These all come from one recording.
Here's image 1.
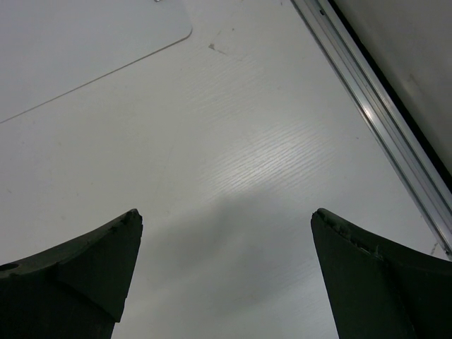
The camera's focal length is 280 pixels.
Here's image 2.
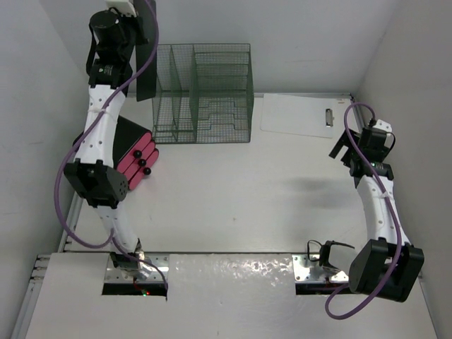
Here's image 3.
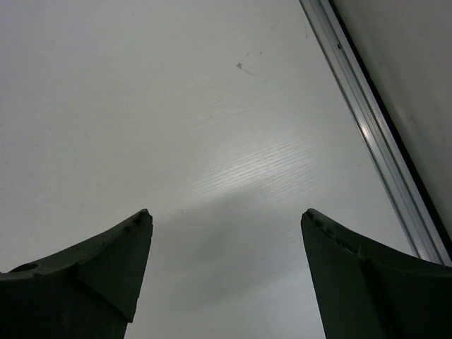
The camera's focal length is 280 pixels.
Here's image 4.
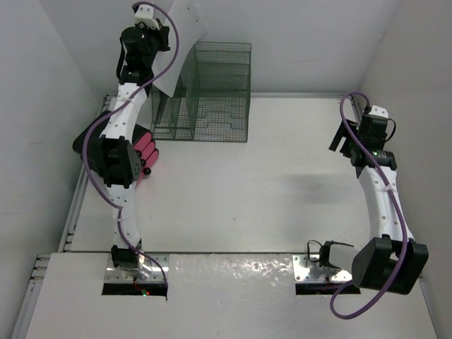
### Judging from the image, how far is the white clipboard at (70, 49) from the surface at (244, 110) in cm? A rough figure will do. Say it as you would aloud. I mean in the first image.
twenty-three centimetres

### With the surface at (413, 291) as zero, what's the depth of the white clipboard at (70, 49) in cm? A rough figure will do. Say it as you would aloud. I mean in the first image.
twenty-eight centimetres

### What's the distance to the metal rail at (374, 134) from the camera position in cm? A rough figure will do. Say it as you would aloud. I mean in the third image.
thirty-five centimetres

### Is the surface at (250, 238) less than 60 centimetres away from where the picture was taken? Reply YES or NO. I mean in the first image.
YES

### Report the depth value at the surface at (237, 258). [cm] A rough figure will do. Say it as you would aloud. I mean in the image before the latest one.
thirty-four centimetres

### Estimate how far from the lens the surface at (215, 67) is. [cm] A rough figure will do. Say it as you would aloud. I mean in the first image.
thirty-two centimetres

